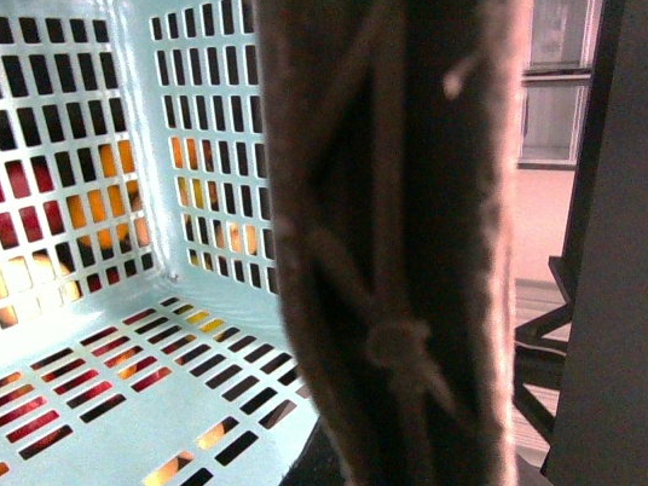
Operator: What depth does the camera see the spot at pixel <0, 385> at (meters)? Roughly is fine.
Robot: 0.28
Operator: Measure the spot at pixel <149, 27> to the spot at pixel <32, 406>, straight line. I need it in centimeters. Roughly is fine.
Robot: 23
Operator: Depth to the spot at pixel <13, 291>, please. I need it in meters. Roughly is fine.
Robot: 0.29
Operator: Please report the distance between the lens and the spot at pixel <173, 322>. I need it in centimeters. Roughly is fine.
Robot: 33
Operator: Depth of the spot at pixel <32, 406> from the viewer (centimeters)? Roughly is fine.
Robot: 27
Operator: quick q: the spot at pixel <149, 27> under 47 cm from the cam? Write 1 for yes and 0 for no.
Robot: 1
